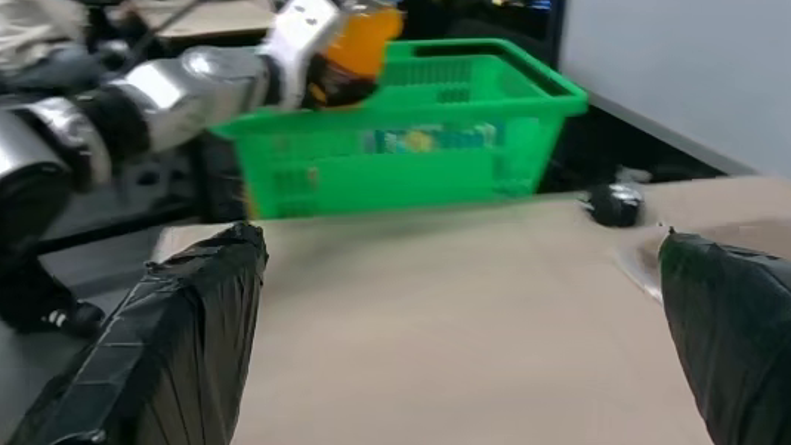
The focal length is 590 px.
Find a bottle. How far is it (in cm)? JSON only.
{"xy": [343, 76], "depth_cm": 55.6}
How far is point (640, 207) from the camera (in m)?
0.608
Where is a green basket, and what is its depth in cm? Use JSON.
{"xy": [453, 90], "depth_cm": 85.1}
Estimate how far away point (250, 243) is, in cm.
9.8
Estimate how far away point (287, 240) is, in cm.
59.6
